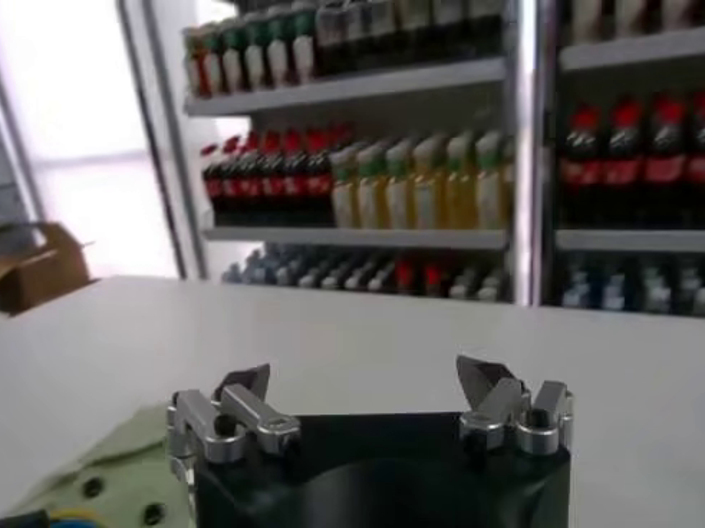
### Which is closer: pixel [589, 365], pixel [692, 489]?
pixel [692, 489]

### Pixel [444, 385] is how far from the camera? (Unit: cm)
40.2

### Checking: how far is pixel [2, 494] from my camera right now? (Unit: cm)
34.6

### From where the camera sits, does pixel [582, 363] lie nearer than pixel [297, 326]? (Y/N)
Y

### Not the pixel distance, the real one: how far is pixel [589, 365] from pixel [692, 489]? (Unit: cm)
13.2

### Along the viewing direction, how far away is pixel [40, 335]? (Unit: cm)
59.3

